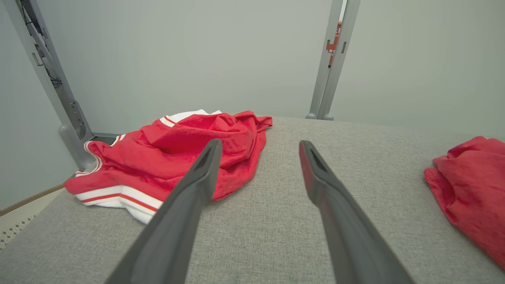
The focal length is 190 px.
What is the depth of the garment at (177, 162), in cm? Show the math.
Actual span ≈ 26.7 cm
Edges: (75, 195), (265, 134)
Span in the image = √((265 - 75)² + (195 - 134)²) = 200 px
Distance = focal length · actual span / span in the image = 190 · 26.7 / 200 = 25.4 cm
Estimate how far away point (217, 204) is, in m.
0.222
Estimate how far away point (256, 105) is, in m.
0.732
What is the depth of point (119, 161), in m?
0.252
